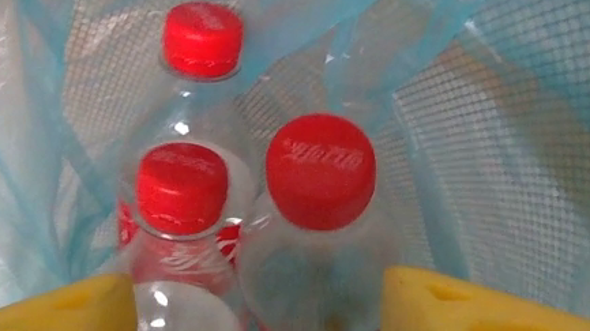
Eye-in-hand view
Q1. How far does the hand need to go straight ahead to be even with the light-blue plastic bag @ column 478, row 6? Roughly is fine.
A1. Ignoring sideways offset, the light-blue plastic bag @ column 478, row 6 is ahead of the fingertips along the tool axis by 8 centimetres.

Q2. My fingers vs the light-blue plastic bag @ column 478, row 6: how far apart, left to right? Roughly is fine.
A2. Centering the tool tip on the light-blue plastic bag @ column 478, row 6 calls for a sideways translation of 6 centimetres right.

